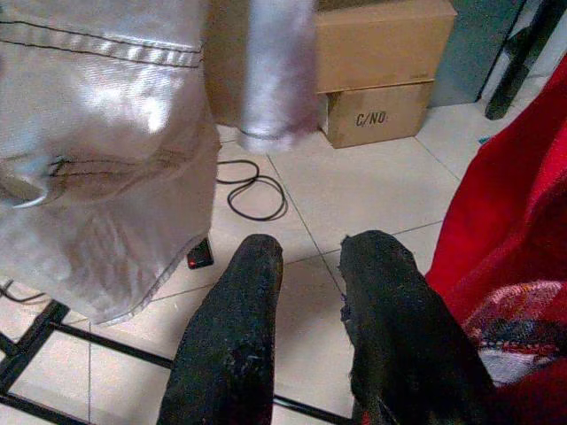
What's the 3D distance the point at (435, 330) to the point at (134, 348)? A rough figure will do.
805mm
Which is nearest the camera out of the point at (128, 376) and the point at (483, 334)?
the point at (483, 334)
In the actual world, the point at (297, 373) is how far from the point at (483, 334)? A rough figure will do.
703mm
So which is further, the point at (403, 276) or the point at (134, 348)?
the point at (134, 348)
